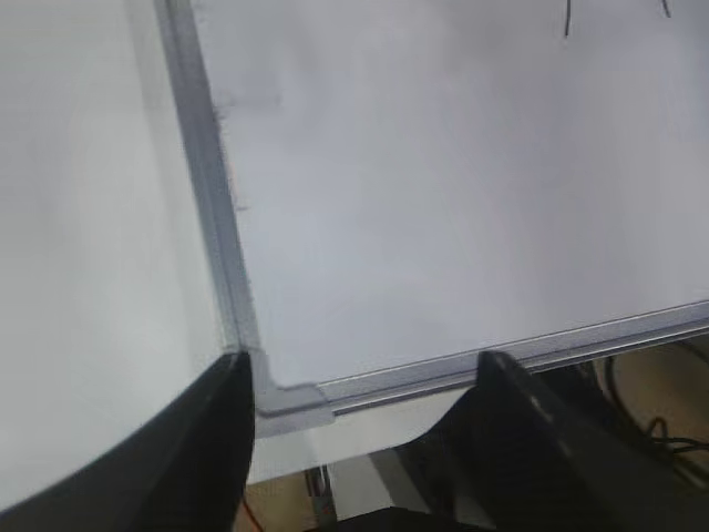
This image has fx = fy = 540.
1. Tell me which of the blackboard @ (443, 222) and the surface at (507, 488) is more distant from the lens.
The blackboard @ (443, 222).
2. Tell me how far into the scene the surface at (310, 106) sits, measured from the camera.
280 millimetres.
3. What's the camera's distance to the surface at (440, 324)?
285 millimetres.
4. What is the distance between the camera and the surface at (489, 241)?
291 millimetres.
5. From the surface at (162, 262), how far is the surface at (310, 106)?
108 millimetres.
